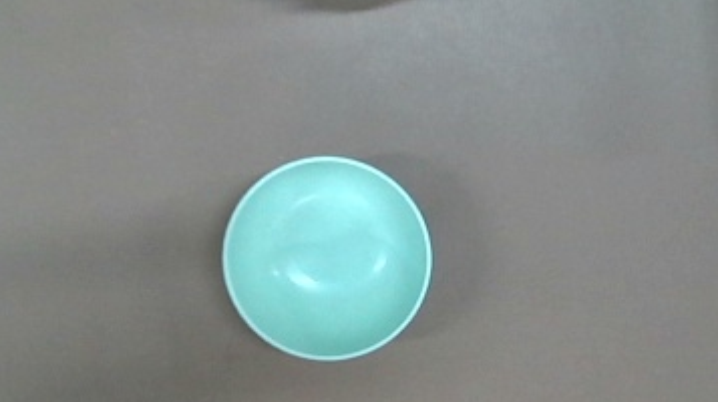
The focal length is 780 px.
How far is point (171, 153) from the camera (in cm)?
53.4
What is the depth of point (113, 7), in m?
0.511
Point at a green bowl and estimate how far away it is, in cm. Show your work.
Pixel: (324, 242)
Opposite edges: (224, 259), (431, 259)
Apparent size = 431 - 224 = 207 px
True size ≈ 14.0 cm
Distance from the camera = focal length × true size / apparent size = 780 × 14.0 / 207 = 52.8 cm
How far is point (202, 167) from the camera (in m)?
0.537
